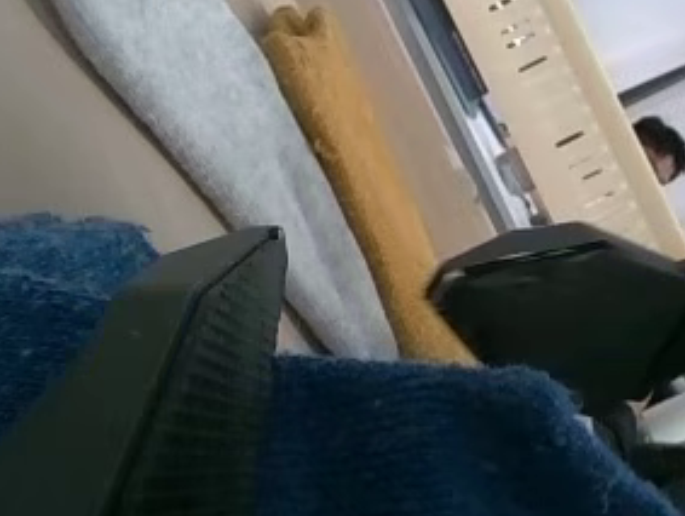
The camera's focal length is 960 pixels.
Determine the distance from the spot at pixel <158, 13> to the spot at pixel <654, 505>. In cm, please. Reply in plain English. Answer: That's roughly 15.3 centimeters.
Tell me the distance between the camera and the spot at pixel <654, 505>. In cm, please. Reply in plain English. Answer: 8.8 centimeters from the camera.
closest to cam between the spot at pixel <129, 209> and the spot at pixel <158, 13>? Reply in plain English. Answer: The spot at pixel <129, 209>.
More than 5 centimeters between the camera and the spot at pixel <22, 369>? Yes or no? Answer: yes
Between the spot at pixel <373, 236> and the spot at pixel <223, 291>, which is nearer the lens? Reply in plain English. Answer: The nearer one is the spot at pixel <223, 291>.
